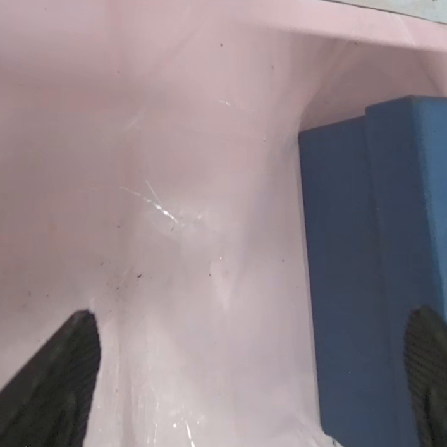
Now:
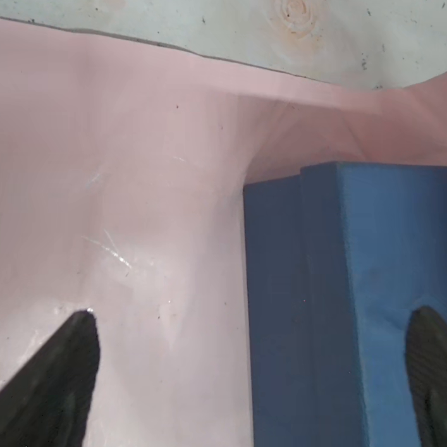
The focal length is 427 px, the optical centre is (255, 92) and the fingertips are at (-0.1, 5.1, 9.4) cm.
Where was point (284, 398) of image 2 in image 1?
[352, 363]
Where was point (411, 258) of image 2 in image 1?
out of view
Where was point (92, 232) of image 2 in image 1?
[132, 183]
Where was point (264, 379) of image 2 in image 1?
[329, 341]
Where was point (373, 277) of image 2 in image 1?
out of view
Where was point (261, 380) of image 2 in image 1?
[326, 343]
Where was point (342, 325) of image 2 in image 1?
[423, 287]
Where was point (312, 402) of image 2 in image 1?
[387, 371]
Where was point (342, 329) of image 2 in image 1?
[422, 291]
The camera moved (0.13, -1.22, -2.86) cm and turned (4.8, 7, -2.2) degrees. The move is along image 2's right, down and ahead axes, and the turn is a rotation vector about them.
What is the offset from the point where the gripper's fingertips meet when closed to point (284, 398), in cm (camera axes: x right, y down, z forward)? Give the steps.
Match in image 1: (352, 363)
Lens distortion: small, but non-square pixels can throw off triangulation
Estimated depth ≈ 19.5 cm
Right of the camera ≈ 1.3 cm
Down from the camera ≈ 13.1 cm
Offset = (right, down, depth) - fingertips = (1.3, 13.1, 19.5) - (-0.1, 5.1, 9.4) = (1.4, 8.0, 10.1) cm
Between the fingers? no
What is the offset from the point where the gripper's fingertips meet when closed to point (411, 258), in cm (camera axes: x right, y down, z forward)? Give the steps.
Match in image 1: out of view, so can't triangulate
Estimated depth ≈ 19.8 cm
Right of the camera ≈ 7.2 cm
Down from the camera ≈ 7.2 cm
Offset = (right, down, depth) - fingertips = (7.2, 7.2, 19.8) - (-0.1, 5.1, 9.4) = (7.3, 2.1, 10.4) cm
Between the fingers? no
